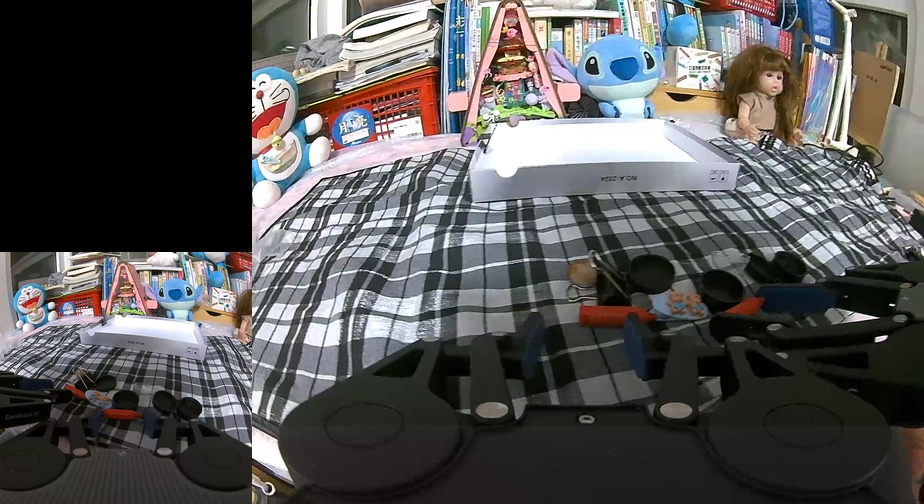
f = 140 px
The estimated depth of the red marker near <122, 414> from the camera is 15.7 cm.
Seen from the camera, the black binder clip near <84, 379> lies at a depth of 22.0 cm.
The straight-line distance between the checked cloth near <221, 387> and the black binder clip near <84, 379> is 22.2 cm.
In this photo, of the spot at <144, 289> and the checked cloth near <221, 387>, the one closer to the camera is the checked cloth near <221, 387>.
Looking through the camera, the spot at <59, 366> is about 26.6 cm away.
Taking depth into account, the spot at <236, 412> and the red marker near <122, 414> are 15.4 cm apart.
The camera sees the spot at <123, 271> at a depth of 41.5 cm.
